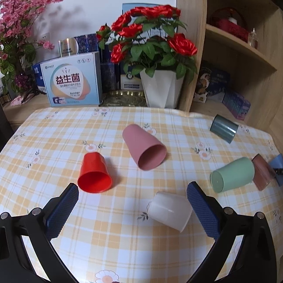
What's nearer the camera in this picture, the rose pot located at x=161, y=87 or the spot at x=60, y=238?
The spot at x=60, y=238.
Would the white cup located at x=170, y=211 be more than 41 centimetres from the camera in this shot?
No.
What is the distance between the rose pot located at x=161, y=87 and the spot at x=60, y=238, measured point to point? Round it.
50 centimetres.
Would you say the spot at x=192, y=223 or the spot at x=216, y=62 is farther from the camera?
The spot at x=216, y=62.
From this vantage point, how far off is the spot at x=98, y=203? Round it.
23 centimetres.
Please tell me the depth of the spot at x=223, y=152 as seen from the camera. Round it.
37 centimetres.
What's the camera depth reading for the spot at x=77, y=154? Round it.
32 centimetres.
